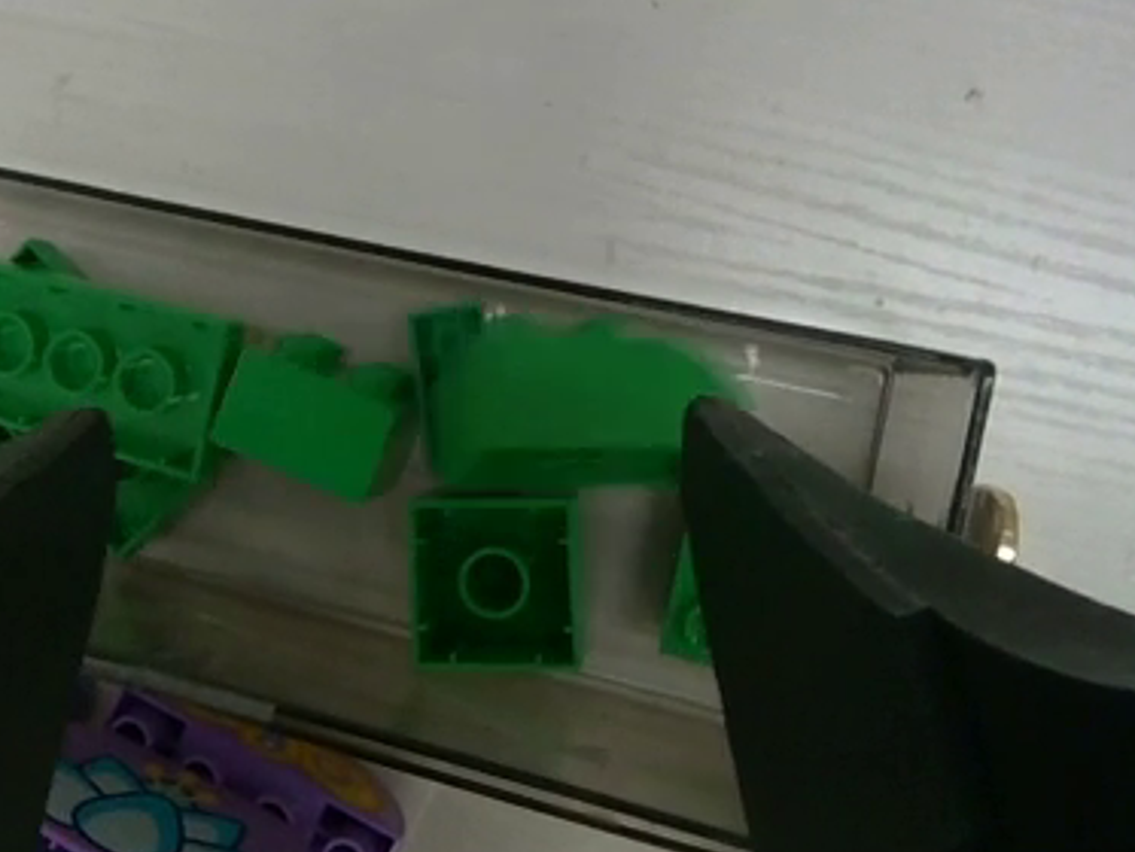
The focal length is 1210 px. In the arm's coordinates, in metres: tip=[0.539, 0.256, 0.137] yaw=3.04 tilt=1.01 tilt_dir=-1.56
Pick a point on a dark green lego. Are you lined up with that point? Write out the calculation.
Dark green lego: at (497, 561)
Spot straight below the gripper: (484, 429)
Gap right in the image: about 0.002 m
Gap up in the image: about -0.025 m
Image right, in the arm's axes = (cos(yaw), sin(yaw)) = (cos(3.04), sin(3.04)) = (-0.995, 0.101)
Image up, in the arm's axes = (-sin(yaw), cos(yaw)) = (-0.101, -0.995)
Move = gap right * image right + gap up * image up = 0.002 * (-0.995, 0.101) + (-0.025) * (-0.101, -0.995) = (0.001, 0.025) m
Goal = tip + move = (0.539, 0.256) + (0.001, 0.025) = (0.540, 0.281) m
Distance to move = sqrt(0.001^2 + 0.025^2) = 0.025 m
Lined up (within 0.02 m)? 0.025 >= 0.02, so no
